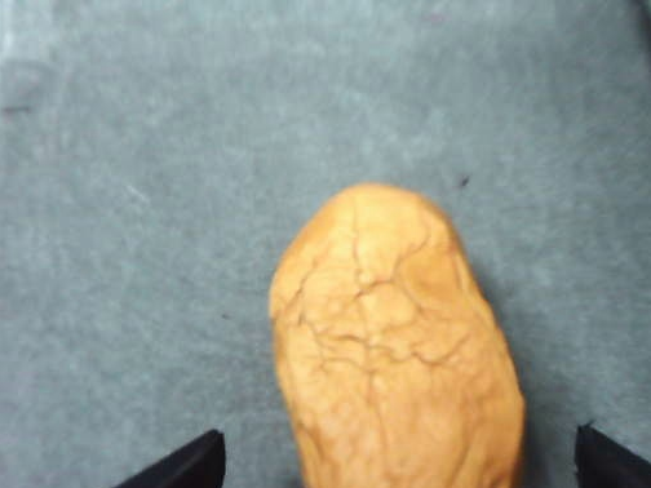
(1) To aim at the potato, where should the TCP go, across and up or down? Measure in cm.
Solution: 0.2 centimeters left; 2.0 centimeters up
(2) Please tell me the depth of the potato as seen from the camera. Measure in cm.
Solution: ~11.5 centimeters
